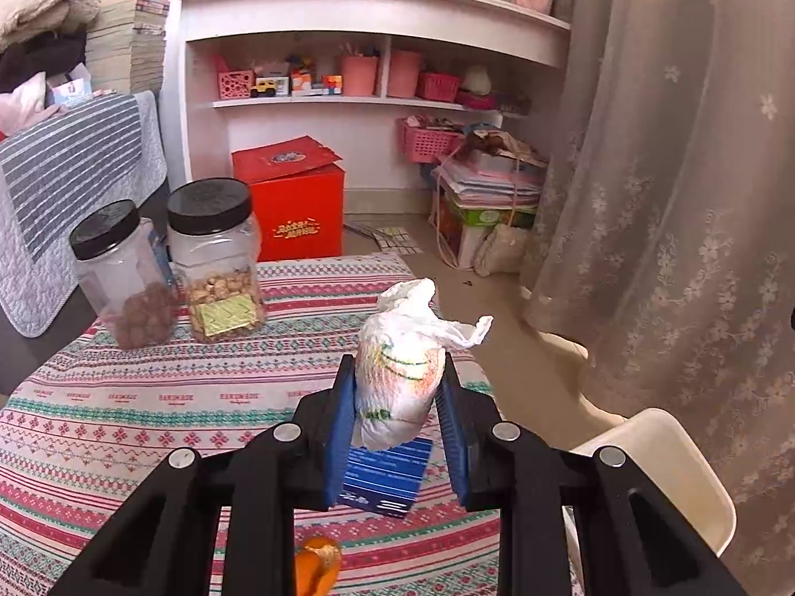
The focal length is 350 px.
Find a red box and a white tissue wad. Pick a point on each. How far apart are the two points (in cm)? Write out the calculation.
Red box: at (294, 178), depth ≈ 77.6 cm
White tissue wad: at (405, 341), depth ≈ 10.2 cm
Gap across the image ≈ 35.0 cm
Depth gap = 77.6 − 10.2 = 67.4 cm
Distance = √(gap across the image² + depth gap²) = √(35.0² + 67.4²) = 75.9 cm
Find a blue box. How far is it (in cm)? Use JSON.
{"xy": [380, 480], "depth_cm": 23.3}
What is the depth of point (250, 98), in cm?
83.0
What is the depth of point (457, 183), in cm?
88.6
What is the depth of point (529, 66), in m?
0.913
